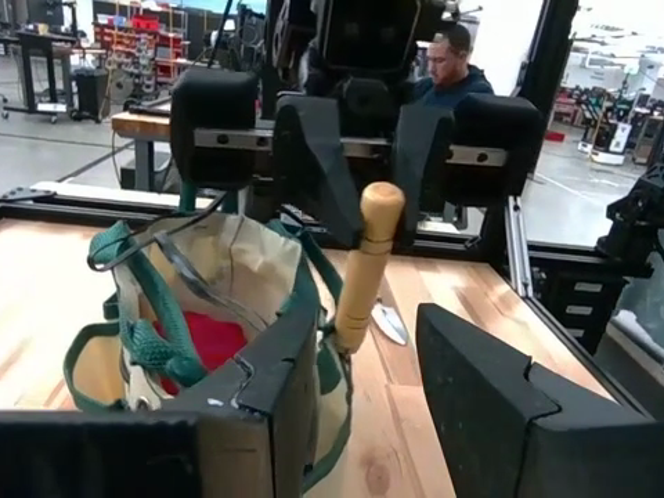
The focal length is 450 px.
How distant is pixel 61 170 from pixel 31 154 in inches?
21.64

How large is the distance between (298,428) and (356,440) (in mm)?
280

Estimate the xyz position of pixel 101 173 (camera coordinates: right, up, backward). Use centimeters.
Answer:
(-181.2, 59.3, -348.7)

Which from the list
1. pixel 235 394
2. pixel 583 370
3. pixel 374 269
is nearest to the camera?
pixel 235 394

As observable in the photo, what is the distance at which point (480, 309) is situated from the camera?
1.859 ft

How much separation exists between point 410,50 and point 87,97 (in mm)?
5450

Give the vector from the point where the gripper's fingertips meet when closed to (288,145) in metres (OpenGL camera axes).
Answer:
(-0.030, 0.069, -0.104)

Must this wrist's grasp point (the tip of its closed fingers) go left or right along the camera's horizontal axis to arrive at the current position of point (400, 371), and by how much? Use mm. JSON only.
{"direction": "right", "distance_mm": 56}

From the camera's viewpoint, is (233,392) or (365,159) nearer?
(233,392)

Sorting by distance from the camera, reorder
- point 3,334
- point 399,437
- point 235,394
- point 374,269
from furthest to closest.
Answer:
point 3,334
point 399,437
point 374,269
point 235,394

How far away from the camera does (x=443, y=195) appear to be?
0.259m

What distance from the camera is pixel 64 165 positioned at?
11.732 feet

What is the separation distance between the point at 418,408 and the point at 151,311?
26.5 cm

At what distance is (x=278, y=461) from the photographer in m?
0.068

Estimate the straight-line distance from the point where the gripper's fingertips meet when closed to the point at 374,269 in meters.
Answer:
0.083

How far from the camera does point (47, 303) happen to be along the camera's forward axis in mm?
454

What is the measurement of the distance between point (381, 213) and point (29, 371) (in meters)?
0.347

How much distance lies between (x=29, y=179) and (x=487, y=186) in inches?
148.45

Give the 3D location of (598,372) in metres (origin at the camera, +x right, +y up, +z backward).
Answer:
(0.277, -0.129, -0.465)

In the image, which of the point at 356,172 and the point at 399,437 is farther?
the point at 399,437

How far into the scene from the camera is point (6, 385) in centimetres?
34.4

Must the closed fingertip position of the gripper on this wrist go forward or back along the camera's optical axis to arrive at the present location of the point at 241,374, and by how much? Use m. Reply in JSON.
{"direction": "back", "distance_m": 0.040}

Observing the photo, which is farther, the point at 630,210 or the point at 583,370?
the point at 630,210

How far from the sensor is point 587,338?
758 mm

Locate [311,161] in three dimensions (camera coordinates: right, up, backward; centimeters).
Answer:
(-0.9, 3.9, -19.9)

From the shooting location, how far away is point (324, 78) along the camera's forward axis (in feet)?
0.782

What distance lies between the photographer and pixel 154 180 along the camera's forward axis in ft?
5.664
